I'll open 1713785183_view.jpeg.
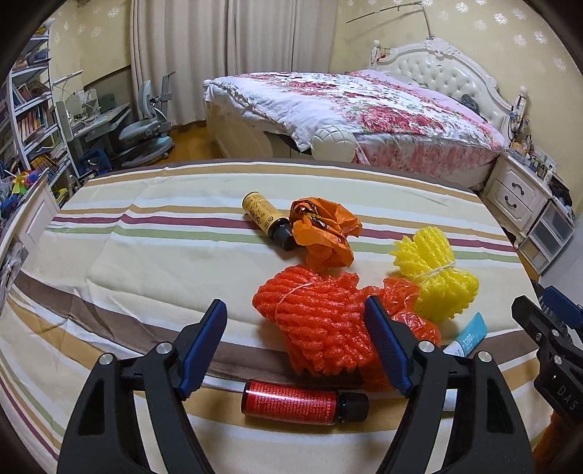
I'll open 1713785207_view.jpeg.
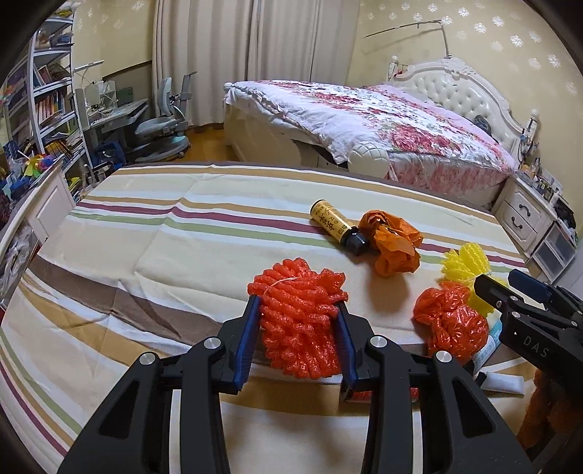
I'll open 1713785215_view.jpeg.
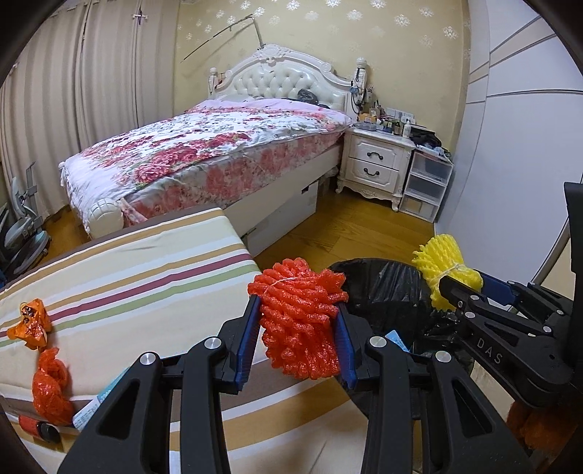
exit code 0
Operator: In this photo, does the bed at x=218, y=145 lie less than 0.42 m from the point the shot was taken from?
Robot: No
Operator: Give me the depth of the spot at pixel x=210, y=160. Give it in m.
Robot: 0.62 m
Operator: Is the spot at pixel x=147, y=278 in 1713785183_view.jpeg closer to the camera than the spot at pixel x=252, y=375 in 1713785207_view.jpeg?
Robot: No
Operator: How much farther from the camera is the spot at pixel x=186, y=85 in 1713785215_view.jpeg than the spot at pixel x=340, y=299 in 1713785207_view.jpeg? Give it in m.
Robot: 2.18 m
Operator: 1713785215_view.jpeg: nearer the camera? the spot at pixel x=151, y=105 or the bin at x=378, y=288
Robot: The bin at x=378, y=288
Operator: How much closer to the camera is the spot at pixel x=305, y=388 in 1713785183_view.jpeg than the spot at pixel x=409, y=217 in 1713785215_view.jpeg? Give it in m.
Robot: 1.46 m
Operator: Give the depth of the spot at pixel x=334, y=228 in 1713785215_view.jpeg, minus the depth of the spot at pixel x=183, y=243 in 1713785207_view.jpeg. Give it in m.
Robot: 1.20 m
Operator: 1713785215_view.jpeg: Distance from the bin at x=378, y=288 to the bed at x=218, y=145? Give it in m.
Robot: 0.66 m
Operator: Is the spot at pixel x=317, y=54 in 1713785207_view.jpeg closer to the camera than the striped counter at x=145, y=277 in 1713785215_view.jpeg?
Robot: No
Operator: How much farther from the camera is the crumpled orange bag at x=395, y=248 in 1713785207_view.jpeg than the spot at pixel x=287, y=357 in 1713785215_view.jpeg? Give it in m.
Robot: 0.06 m
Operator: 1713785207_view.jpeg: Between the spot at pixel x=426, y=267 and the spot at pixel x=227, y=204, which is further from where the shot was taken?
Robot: The spot at pixel x=227, y=204
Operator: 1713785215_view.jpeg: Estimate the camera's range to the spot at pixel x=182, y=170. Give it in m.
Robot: 0.55 m
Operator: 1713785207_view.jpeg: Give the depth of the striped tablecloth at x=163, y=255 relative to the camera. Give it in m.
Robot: 0.19 m
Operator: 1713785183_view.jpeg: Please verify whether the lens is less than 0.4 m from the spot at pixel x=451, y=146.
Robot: No
